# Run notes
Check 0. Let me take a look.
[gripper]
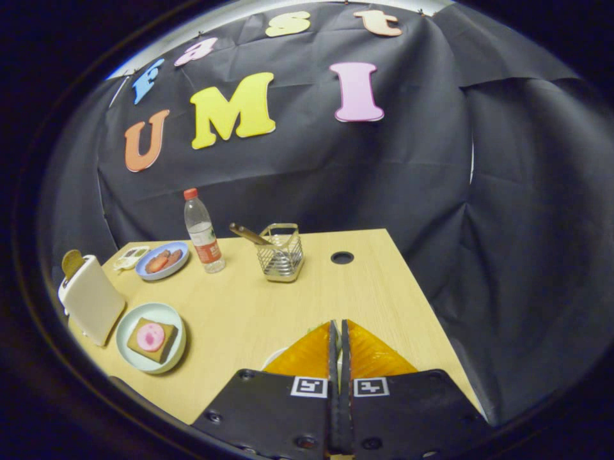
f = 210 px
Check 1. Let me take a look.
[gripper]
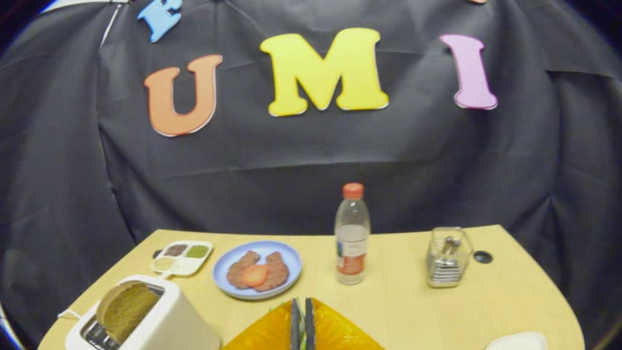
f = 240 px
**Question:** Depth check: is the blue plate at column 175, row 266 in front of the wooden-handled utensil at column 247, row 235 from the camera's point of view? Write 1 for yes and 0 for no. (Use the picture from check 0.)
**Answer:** 0

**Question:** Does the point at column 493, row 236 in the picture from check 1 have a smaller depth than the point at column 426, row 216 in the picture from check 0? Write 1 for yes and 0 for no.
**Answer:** 1

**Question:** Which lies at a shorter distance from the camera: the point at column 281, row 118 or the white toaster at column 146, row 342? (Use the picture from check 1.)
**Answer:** The white toaster at column 146, row 342.

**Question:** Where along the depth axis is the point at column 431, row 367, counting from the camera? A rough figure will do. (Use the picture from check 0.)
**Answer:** 7 inches.

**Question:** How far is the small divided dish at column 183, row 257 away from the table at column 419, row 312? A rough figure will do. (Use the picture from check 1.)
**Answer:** 23 inches.

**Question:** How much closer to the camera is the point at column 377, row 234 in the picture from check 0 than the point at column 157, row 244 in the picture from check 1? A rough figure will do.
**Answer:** 3 inches.

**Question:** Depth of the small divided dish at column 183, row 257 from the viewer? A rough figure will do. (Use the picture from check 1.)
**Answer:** 21 inches.

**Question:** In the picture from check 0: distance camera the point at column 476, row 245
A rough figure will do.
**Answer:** 22 inches.

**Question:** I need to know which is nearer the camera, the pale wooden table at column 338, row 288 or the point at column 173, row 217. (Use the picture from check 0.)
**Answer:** The pale wooden table at column 338, row 288.

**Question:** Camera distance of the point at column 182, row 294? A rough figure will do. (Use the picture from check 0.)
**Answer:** 16 inches.

